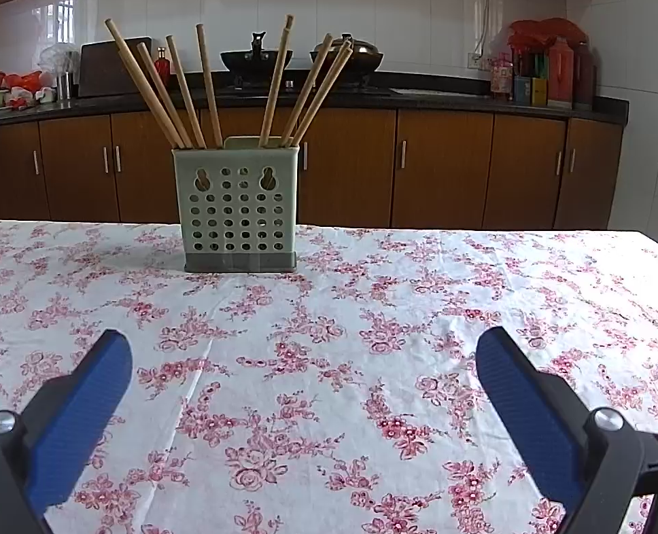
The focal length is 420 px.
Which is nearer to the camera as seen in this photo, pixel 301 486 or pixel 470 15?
pixel 301 486

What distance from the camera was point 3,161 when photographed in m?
1.44

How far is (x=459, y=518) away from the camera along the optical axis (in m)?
0.20

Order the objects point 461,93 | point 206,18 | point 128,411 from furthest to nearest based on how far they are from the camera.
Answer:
point 461,93
point 206,18
point 128,411

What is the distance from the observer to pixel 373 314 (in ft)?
1.31

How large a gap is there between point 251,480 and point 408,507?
3.63 inches

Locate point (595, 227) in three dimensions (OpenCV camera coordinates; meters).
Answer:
(1.334, -0.155, 1.773)

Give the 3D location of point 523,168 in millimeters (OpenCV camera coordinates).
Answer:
(839, -399, 1622)

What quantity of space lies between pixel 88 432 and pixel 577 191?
203.9 centimetres

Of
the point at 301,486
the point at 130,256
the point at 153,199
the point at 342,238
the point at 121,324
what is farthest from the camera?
the point at 153,199

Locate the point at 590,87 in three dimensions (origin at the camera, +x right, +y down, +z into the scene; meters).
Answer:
(1.345, -0.853, 1.669)

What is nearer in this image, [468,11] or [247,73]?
[247,73]

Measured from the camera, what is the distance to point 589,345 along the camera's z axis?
0.34 m

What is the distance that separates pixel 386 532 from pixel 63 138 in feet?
5.92

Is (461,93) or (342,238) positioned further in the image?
(461,93)

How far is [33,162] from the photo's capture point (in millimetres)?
1459

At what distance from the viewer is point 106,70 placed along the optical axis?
5.750ft

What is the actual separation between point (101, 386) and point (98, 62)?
7.422 feet

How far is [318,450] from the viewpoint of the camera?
0.25 metres

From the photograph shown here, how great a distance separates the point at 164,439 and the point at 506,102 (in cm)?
181.0

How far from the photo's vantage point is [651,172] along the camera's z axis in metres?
1.42

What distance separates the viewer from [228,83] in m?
1.89

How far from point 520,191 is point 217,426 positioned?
1725 millimetres
